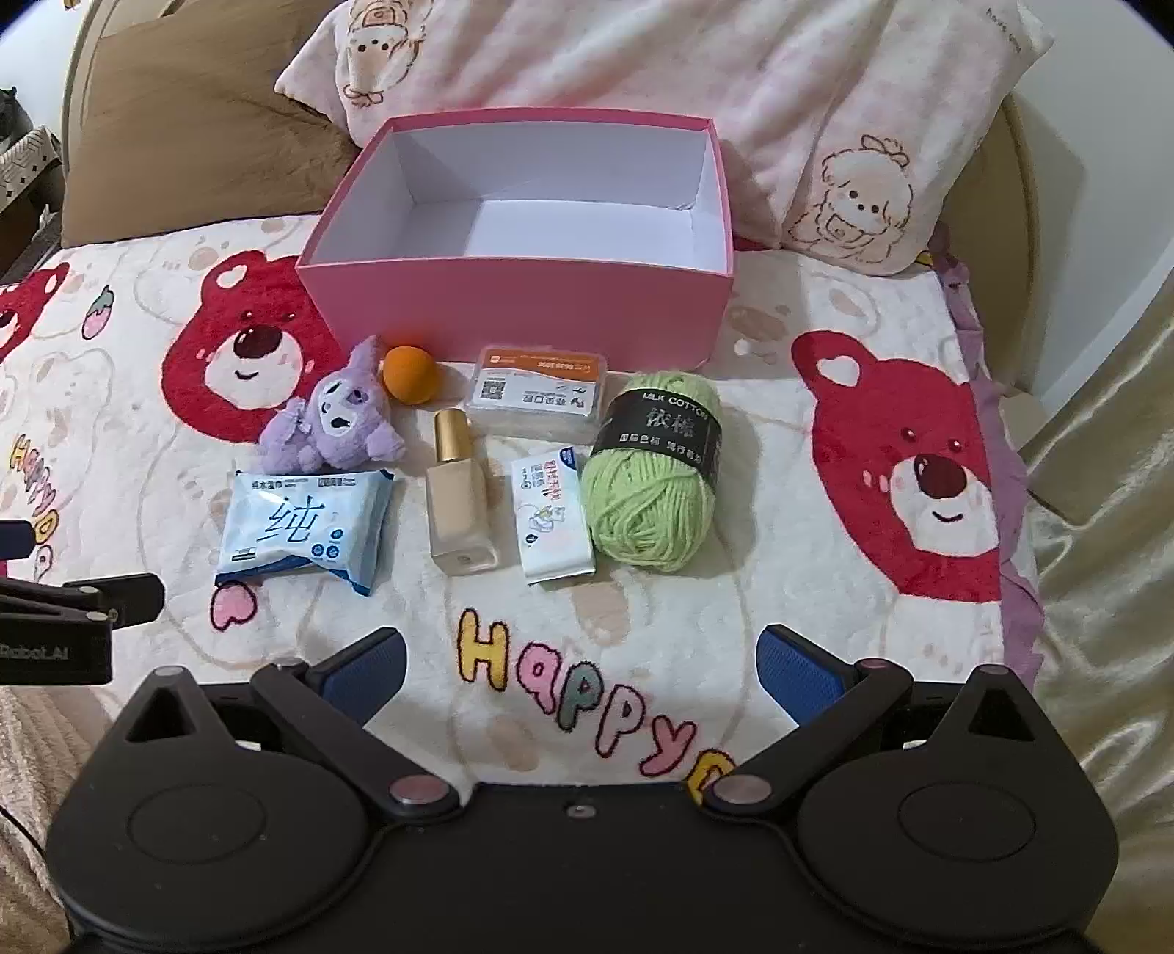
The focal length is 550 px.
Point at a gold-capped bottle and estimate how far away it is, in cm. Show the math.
Position in the image: (458, 500)
Edge pixels: (426, 496), (486, 486)
Span in pixels = √((486 − 426)² + (496 − 486)²) = 61 px
True span ≈ 3.9 cm
Distance from the camera = focal length × true span / span in pixels = 550 × 3.9 / 61 = 35.2 cm
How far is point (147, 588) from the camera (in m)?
0.16
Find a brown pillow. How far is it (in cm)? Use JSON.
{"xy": [191, 125], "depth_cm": 39.8}
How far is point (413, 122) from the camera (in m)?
0.38
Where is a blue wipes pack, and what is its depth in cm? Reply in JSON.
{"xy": [304, 529], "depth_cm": 31.8}
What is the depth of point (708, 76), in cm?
35.5
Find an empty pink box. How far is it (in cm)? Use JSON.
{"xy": [513, 309], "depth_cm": 34.0}
